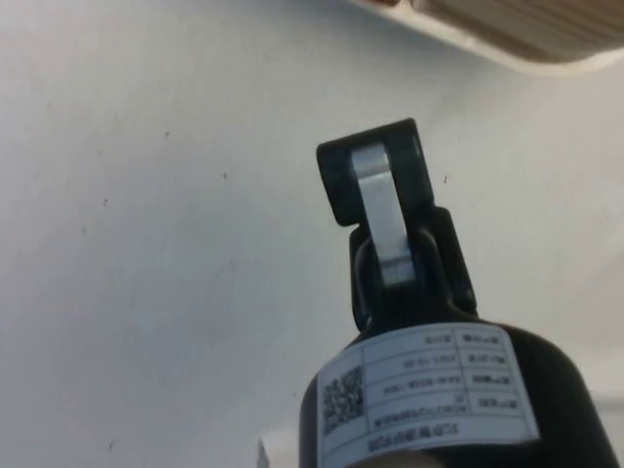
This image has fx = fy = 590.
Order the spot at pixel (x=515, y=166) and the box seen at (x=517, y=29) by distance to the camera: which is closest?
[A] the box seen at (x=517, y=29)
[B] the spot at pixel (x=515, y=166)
[A] the box seen at (x=517, y=29)

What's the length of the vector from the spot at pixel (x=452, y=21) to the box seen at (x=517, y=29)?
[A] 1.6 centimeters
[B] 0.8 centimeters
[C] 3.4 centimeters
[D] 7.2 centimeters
[C] 3.4 centimeters

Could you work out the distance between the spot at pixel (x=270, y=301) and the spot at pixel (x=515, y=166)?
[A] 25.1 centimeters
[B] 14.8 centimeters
[A] 25.1 centimeters

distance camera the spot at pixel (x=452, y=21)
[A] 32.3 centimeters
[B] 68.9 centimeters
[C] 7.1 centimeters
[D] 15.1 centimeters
[A] 32.3 centimeters

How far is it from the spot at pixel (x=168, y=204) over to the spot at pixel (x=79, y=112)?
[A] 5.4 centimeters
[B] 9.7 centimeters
[B] 9.7 centimeters

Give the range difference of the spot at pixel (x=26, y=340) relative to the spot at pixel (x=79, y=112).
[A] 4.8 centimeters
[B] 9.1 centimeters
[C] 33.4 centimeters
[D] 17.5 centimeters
[B] 9.1 centimeters

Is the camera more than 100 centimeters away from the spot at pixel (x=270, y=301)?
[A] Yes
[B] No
[B] No

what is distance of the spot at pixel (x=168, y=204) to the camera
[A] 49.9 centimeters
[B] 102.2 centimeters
[A] 49.9 centimeters

